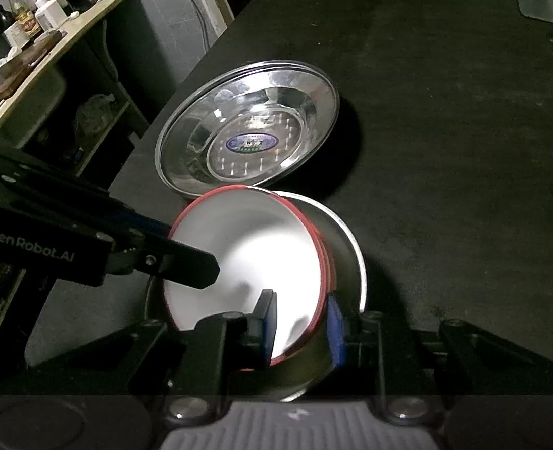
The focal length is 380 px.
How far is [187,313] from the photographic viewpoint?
17.8cm

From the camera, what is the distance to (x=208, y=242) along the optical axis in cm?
18.9

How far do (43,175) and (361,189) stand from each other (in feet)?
0.682

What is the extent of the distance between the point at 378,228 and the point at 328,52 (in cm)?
23.3

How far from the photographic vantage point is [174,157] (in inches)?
12.60

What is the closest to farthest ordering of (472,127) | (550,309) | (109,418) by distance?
1. (109,418)
2. (550,309)
3. (472,127)

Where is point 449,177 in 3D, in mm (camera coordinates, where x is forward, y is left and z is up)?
(246, -123, 34)

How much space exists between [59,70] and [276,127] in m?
0.976

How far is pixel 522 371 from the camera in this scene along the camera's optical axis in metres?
0.060

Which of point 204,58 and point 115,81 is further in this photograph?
point 115,81

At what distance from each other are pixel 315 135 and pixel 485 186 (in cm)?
13.1

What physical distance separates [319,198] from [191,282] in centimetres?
13.0

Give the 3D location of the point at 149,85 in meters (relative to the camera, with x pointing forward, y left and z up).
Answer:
(1.301, 0.489, 0.523)

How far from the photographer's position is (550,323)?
0.170m

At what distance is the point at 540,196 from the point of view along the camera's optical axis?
21.2 centimetres

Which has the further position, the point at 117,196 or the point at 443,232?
the point at 117,196

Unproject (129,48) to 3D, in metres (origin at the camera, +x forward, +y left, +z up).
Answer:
(1.165, 0.538, 0.620)

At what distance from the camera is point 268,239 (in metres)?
0.187

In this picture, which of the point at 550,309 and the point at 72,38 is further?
the point at 72,38

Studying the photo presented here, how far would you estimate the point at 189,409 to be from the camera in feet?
0.184

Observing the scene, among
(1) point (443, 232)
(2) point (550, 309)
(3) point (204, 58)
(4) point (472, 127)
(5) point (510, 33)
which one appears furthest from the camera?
(3) point (204, 58)

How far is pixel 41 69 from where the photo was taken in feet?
2.510

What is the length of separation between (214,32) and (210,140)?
868 millimetres
